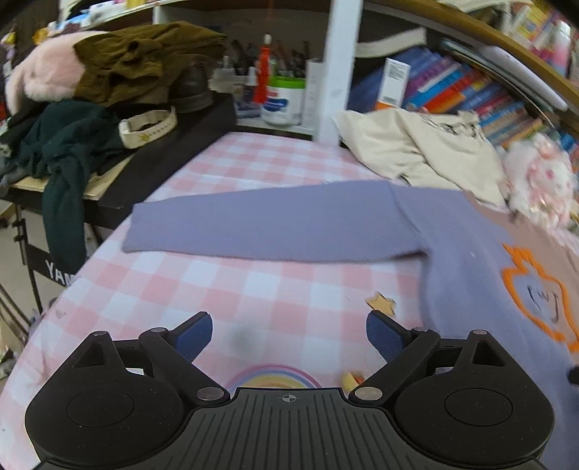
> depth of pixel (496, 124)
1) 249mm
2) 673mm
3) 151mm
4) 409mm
4
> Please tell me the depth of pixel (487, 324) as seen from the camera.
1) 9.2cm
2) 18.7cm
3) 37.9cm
2
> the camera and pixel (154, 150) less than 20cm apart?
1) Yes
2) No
2
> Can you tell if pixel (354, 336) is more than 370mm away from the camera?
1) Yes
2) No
2
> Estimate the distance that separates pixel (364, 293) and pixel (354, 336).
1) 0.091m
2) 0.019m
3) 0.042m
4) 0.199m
3
